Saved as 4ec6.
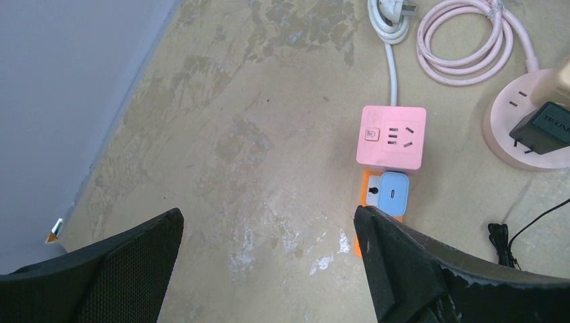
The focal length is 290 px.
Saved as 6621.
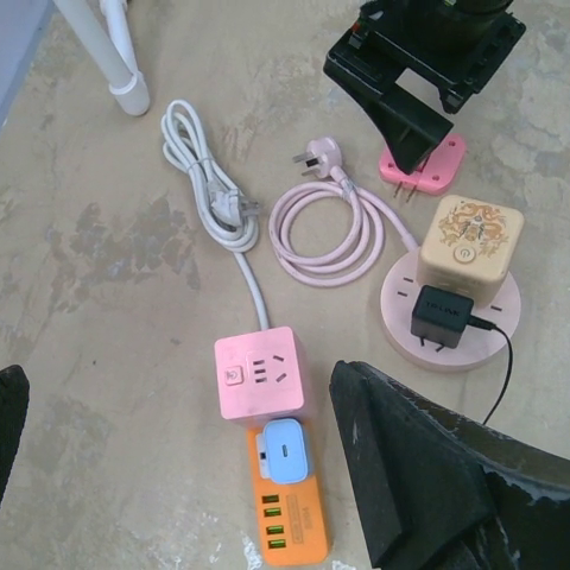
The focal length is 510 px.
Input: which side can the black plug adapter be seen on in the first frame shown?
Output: right
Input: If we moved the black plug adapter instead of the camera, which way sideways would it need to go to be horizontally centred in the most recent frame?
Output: left
